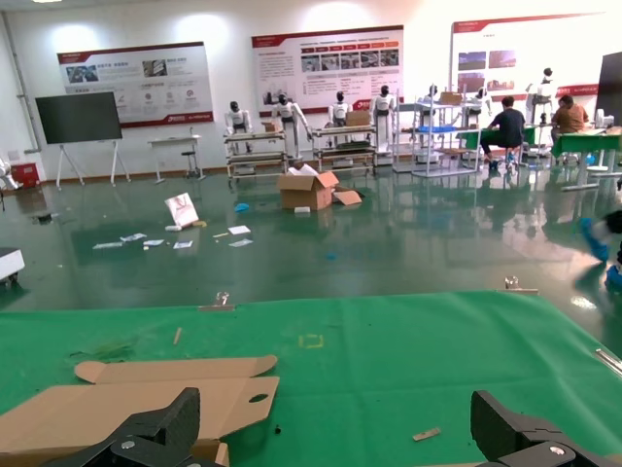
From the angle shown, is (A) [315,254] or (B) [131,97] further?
(B) [131,97]

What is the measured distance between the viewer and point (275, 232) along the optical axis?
13.055 ft

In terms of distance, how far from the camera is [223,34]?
6335 millimetres

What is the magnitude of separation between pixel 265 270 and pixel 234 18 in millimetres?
5139

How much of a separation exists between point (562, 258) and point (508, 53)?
15.016 feet

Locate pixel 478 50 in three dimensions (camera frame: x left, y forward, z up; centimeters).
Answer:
(-272.3, 620.9, 305.6)

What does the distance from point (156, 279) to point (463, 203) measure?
363.6 cm

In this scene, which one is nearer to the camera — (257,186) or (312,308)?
(312,308)

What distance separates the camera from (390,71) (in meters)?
6.778

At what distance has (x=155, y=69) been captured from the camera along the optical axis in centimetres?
634.6

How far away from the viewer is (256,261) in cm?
324.7

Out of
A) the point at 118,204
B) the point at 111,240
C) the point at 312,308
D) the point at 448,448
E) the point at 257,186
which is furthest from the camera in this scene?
the point at 257,186

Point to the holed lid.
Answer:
(146, 405)

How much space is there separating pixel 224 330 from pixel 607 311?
8.211ft

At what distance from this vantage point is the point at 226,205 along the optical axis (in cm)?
499.1

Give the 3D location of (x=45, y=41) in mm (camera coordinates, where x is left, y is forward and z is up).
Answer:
(4282, 6017, 3107)

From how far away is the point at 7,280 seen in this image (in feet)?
10.081

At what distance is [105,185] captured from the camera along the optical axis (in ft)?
22.180
